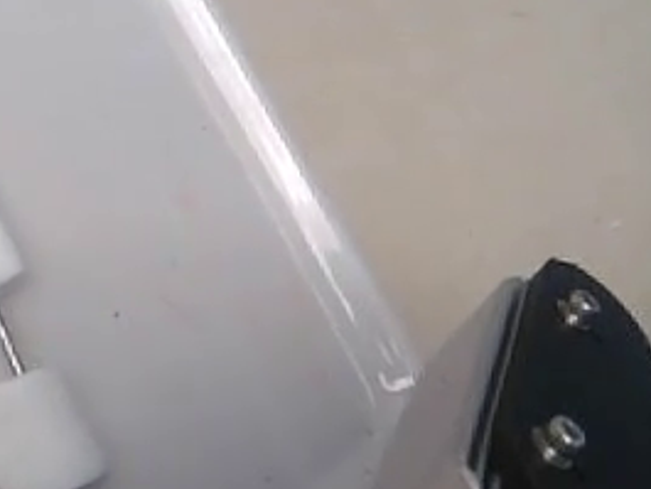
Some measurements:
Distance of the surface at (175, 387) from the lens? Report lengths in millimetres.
301 mm from the camera.
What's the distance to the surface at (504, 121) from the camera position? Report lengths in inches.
Approximately 18.8 in.
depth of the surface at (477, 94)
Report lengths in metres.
Close to 0.470 m.
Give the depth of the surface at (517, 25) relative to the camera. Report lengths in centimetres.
About 51.5 cm.
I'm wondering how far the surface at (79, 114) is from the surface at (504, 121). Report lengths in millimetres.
Close to 215 mm.
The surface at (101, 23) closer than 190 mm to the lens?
no
